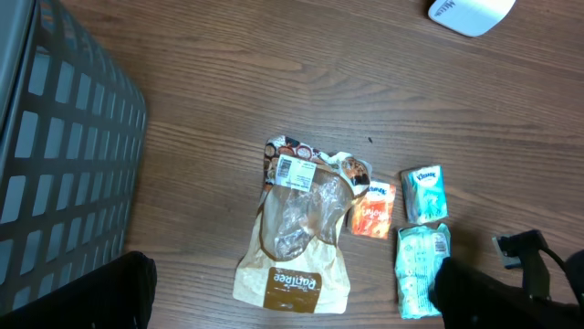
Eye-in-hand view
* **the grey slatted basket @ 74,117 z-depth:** 20.9 cm
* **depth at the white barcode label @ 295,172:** 37.8 cm
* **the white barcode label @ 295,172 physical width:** 4.8 cm
